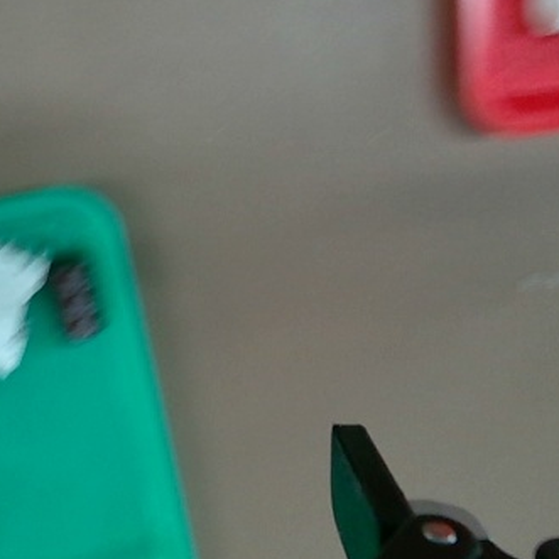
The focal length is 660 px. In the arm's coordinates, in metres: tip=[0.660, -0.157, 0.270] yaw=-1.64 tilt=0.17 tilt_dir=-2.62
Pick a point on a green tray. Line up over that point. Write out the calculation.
Green tray: pixel (66, 497)
Going straight down, the gripper lands at: (126, 193)
Offset right in the picture ≈ -0.053 m
Offset up in the picture ≈ -0.224 m
Picture right, in the arm's axes = (cos(yaw), sin(yaw)) = (cos(-1.64), sin(-1.64)) = (-0.069, -0.998)
Picture up, in the arm's axes = (-sin(yaw), cos(yaw)) = (0.998, -0.069)
Move = offset right · picture right + offset up · picture up = -0.053 · (-0.069, -0.998) + (-0.224) · (0.998, -0.069) = (-0.220, 0.068) m
Target = tip + move = (0.660, -0.157) + (-0.220, 0.068) = (0.440, -0.089) m
Distance to move = √((-0.220)² + 0.068²) = 0.230 m
Lined up before the move (within 0.02 m)? 0.230 ≥ 0.02, so no
